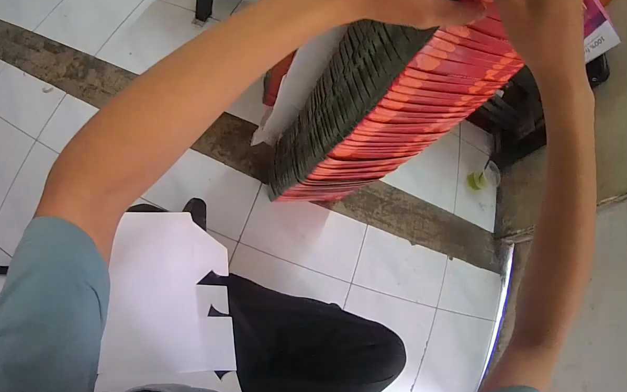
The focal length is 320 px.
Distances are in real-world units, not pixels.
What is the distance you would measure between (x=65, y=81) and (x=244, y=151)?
1.788 feet

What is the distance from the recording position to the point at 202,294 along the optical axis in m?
0.490

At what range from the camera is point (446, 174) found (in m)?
0.981

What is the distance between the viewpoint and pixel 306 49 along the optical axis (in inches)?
15.45

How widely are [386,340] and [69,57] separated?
3.461 ft

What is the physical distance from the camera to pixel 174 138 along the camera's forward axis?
20.4cm

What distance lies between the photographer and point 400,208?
0.899 m

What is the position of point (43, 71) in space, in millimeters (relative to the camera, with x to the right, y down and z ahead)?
(-744, -324, 604)

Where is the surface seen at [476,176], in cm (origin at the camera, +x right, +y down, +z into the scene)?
(54.8, -4.9, 97.9)

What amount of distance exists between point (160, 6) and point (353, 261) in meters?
0.956

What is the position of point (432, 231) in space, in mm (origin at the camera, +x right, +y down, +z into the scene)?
(360, 112, 921)

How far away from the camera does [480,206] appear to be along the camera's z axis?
40.00 inches

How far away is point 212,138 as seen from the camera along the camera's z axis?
74.7 centimetres

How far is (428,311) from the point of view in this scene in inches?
33.31

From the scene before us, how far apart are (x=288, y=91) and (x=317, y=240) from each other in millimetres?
411

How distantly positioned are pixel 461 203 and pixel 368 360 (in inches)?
25.29

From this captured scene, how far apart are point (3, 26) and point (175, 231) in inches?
40.15

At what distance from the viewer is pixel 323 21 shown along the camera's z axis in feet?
0.629
